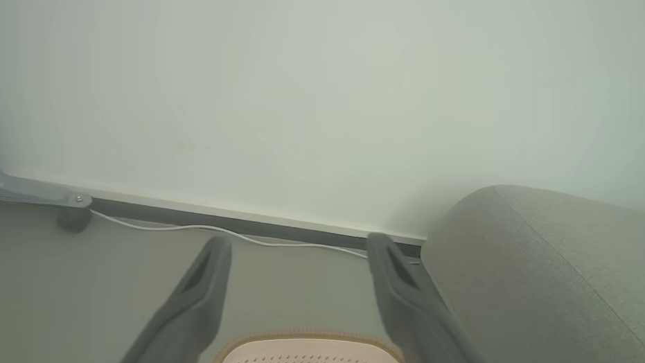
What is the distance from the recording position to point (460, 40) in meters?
0.681

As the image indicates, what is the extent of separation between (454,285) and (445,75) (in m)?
0.426

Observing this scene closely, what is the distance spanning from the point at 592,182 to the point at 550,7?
530mm

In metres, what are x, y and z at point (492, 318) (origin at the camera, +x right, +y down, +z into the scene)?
(0.298, 0.238, 0.576)

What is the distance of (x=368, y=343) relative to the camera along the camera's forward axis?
19.50 inches

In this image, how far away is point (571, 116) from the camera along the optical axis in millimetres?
810

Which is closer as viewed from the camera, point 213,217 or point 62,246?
point 62,246

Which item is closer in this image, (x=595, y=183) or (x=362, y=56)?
(x=362, y=56)

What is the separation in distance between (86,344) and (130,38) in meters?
0.522

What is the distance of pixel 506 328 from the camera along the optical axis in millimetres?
544

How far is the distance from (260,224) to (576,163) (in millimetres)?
825

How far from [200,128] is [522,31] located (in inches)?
25.89

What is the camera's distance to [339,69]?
676 mm

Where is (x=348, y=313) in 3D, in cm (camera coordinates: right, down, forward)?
(6.1, 29.5, 73.5)

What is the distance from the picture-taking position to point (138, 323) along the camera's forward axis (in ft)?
1.834

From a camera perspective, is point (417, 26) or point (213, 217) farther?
point (213, 217)

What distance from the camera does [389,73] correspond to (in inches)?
27.41

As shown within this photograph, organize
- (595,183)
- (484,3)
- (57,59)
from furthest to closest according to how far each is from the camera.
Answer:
1. (595,183)
2. (484,3)
3. (57,59)

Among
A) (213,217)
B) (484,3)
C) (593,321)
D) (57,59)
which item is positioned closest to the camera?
(593,321)

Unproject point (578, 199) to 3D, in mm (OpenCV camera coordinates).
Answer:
(529, 38, 709)

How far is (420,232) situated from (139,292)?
724 mm

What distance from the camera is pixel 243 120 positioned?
2.298ft

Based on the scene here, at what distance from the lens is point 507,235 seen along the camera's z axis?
23.81 inches
